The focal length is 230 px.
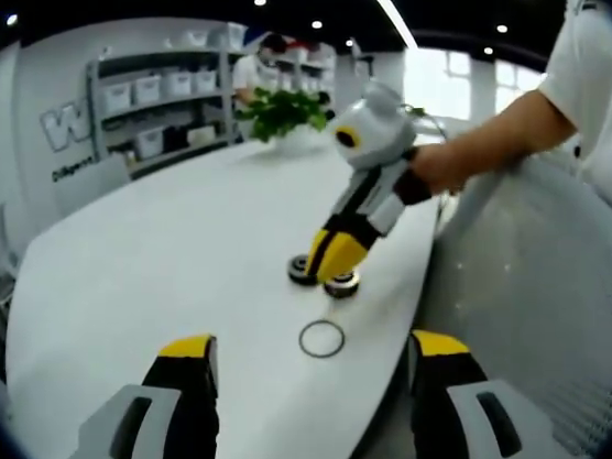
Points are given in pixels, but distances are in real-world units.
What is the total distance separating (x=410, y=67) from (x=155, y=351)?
5567 millimetres

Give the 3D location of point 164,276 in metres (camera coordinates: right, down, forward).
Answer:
(-0.211, 0.071, 0.300)

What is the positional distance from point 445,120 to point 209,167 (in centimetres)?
482.0

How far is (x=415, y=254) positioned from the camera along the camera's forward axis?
316 mm

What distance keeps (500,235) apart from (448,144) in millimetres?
121

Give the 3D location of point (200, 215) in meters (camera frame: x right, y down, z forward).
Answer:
(-0.231, -0.031, 0.479)

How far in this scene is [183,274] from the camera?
30.6cm

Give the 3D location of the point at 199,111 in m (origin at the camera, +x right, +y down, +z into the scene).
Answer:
(-1.329, -1.471, 2.452)

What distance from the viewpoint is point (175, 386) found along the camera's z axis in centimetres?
6.0

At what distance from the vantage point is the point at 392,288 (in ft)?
0.865

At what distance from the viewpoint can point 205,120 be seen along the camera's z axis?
256.2cm

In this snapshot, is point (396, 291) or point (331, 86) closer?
point (396, 291)

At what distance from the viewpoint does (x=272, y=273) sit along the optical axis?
0.304m

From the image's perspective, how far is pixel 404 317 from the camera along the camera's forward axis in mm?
224

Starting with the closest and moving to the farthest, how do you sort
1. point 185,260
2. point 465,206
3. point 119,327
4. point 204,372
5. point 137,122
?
1. point 204,372
2. point 119,327
3. point 465,206
4. point 185,260
5. point 137,122

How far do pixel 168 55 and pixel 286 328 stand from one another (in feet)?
8.461

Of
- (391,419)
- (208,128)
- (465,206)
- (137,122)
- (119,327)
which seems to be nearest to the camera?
(391,419)

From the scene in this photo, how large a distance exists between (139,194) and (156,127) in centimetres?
201.8

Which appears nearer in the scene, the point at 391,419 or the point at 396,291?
the point at 391,419

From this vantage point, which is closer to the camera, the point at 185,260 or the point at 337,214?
the point at 337,214

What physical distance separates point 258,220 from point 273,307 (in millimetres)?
222

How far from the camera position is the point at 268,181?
2.147ft

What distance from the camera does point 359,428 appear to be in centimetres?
12.9
